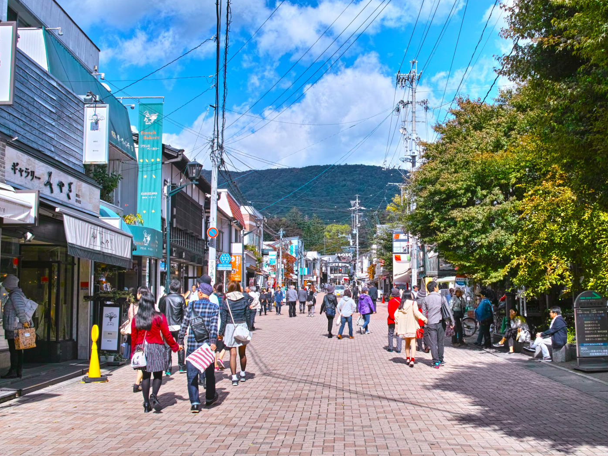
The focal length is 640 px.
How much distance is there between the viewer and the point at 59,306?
14601 millimetres

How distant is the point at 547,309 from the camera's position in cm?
2053

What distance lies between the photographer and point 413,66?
39858 millimetres

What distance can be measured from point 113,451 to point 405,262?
51.2 meters

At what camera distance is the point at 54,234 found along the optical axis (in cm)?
1276

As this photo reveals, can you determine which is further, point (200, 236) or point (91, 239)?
point (200, 236)

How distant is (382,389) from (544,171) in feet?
26.9

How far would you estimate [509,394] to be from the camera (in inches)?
402

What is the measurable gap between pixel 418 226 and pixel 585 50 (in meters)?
16.6

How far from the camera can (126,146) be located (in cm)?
1958

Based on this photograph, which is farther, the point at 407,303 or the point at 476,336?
the point at 476,336

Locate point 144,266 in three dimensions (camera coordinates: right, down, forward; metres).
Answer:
(-6.20, 1.51, 25.33)

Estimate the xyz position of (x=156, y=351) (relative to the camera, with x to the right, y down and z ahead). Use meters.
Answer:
(-2.02, 1.69, 8.90)

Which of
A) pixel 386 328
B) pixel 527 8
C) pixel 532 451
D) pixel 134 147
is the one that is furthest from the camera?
pixel 386 328

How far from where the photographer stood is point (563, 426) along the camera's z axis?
7.77 metres

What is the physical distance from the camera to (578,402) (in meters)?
9.50

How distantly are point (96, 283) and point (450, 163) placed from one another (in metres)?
11.7

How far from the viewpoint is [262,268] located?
66.5 meters

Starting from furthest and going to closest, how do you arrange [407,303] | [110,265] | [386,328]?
[386,328]
[110,265]
[407,303]

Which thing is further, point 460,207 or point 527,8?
point 460,207

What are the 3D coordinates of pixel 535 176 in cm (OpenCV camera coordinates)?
(719, -159, 1961)

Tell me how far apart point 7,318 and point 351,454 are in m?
7.61

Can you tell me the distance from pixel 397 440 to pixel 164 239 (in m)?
24.3
